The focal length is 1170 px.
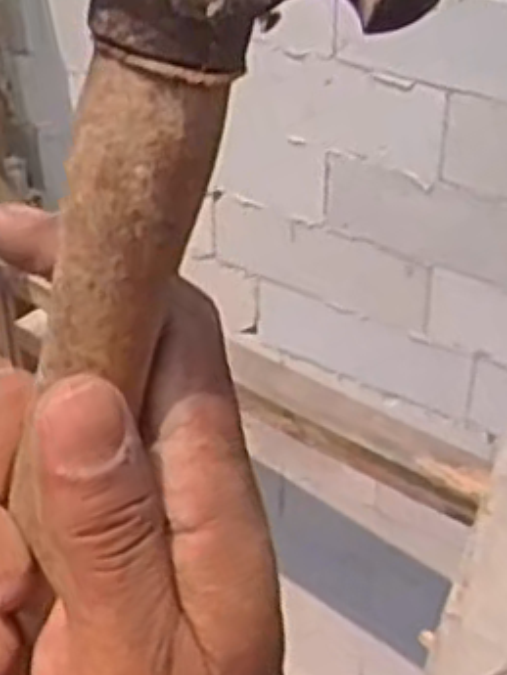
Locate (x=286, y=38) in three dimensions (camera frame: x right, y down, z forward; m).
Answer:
(0.073, -0.668, 2.662)

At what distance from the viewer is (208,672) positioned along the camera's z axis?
0.816 ft

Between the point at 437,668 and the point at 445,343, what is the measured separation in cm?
78.4

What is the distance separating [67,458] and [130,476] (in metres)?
0.01

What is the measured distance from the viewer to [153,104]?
21.2 centimetres

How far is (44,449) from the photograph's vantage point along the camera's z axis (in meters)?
0.24

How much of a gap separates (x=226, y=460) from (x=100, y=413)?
3.4cm

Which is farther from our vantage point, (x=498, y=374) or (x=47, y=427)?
(x=498, y=374)

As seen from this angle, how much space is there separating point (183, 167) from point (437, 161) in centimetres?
251.5

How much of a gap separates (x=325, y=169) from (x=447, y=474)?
0.79m

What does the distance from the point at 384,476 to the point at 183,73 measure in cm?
244.5

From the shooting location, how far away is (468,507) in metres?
2.53

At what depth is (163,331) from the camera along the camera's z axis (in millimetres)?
248

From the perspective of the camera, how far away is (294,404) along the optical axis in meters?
2.70

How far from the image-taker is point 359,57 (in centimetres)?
263.7

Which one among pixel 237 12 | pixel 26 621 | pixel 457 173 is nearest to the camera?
pixel 237 12

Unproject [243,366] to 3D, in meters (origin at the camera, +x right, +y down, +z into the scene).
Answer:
(-0.024, 0.071, 2.748)

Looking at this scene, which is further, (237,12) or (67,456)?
(67,456)

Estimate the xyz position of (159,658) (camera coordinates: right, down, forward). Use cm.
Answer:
(-2.0, 6.8, 24.4)

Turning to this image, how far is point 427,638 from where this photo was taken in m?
2.74

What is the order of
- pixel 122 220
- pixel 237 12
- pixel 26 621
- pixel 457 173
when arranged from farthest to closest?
1. pixel 457 173
2. pixel 26 621
3. pixel 122 220
4. pixel 237 12

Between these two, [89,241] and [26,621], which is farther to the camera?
[26,621]

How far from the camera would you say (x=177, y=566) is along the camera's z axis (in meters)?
0.25
